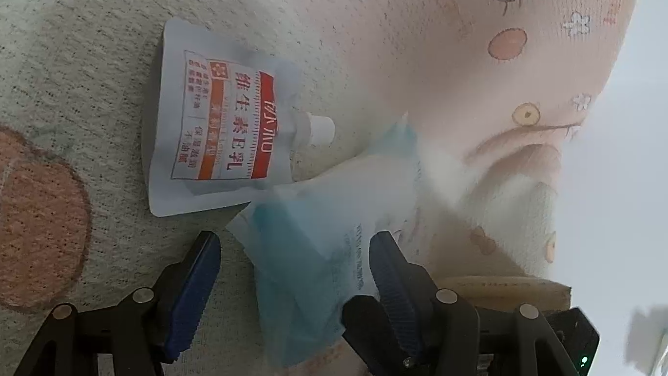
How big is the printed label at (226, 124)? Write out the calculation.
Physical size ≈ 4.7 cm
Edge pixels: (221, 178), (234, 62)
Apparent size = √((234 - 221)² + (178 - 62)²) = 117 px
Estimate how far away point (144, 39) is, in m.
0.09
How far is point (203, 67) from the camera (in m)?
0.10
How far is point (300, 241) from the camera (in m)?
0.11
